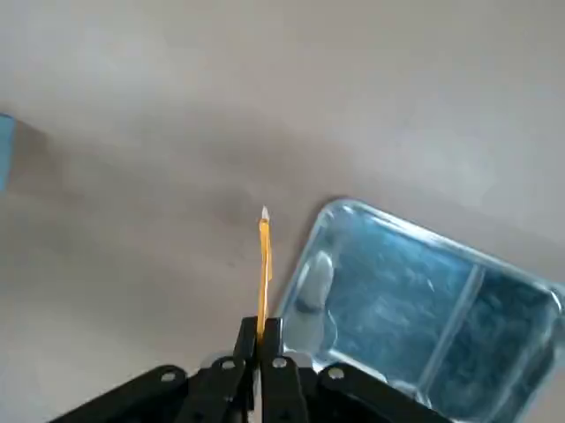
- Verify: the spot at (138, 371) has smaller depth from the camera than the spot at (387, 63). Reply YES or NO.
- NO
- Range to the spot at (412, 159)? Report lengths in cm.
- around 32.8 centimetres
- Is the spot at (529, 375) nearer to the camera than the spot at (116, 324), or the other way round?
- the spot at (529, 375)
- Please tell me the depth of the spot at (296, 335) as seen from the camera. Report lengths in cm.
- around 37.6 centimetres
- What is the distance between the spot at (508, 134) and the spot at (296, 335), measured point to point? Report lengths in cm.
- around 29.1 centimetres
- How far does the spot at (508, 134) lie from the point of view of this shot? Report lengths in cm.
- around 31.3 centimetres
